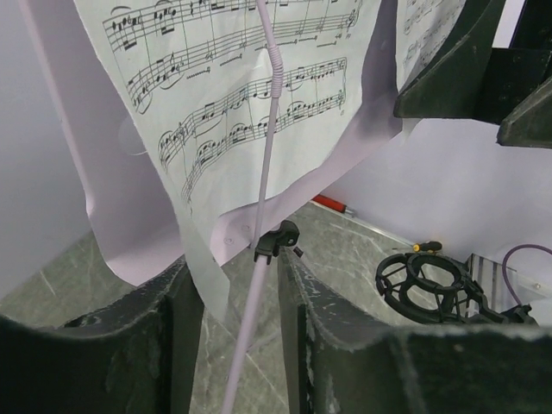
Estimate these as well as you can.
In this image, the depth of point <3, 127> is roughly 19 inches.
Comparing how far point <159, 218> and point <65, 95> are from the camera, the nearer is point <65, 95>.
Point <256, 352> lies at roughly 23 inches from the camera.
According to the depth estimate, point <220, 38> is 6 inches from the camera.
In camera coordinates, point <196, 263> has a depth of 5 inches.
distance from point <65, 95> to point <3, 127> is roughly 19 inches
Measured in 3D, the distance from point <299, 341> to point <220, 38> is 5 inches.
